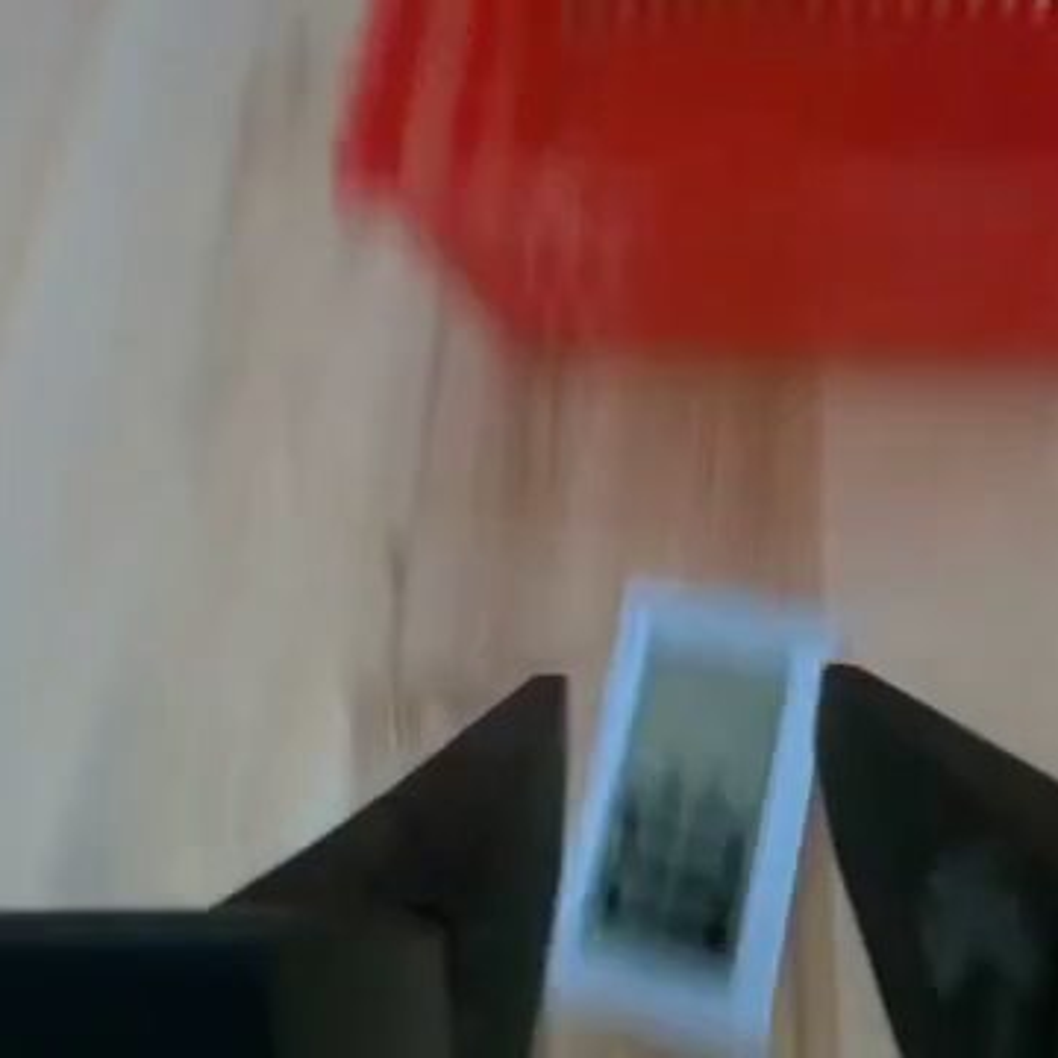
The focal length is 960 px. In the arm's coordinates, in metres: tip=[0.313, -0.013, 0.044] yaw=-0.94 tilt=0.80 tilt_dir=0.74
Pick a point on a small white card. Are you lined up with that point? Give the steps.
Small white card: pixel (689, 809)
Spot straight below the gripper: (710, 777)
Error right in the picture: about -0.004 m
Error up in the picture: about -0.005 m
Picture right, in the arm's axes = (cos(yaw), sin(yaw)) = (cos(-0.94), sin(-0.94)) = (0.590, -0.808)
Picture up, in the arm's axes = (-sin(yaw), cos(yaw)) = (0.808, 0.590)
Move = error right * picture right + error up * picture up = -0.004 * (0.590, -0.808) + (-0.005) * (0.808, 0.590) = (-0.006, 0.000) m
Goal = tip + move = (0.313, -0.013) + (-0.006, 0.000) = (0.307, -0.013) m
Distance to move = sqrt((-0.006)^2 + 0.000^2) = 0.006 m
Lined up (within 0.02 m)? 0.006 < 0.02, so yes
